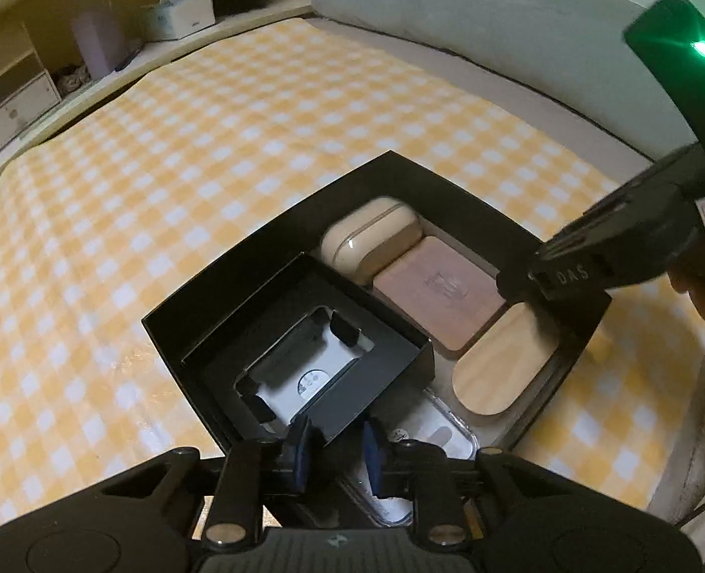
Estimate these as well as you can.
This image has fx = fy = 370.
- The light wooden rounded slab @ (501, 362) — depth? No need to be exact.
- About 8 inches
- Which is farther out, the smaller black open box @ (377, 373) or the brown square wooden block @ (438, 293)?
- The brown square wooden block
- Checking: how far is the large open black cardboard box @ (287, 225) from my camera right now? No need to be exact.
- About 9 inches
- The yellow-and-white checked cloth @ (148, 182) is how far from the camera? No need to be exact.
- About 13 inches
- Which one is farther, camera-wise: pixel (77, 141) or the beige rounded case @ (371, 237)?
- Pixel (77, 141)
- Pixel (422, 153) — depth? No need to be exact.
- About 14 inches
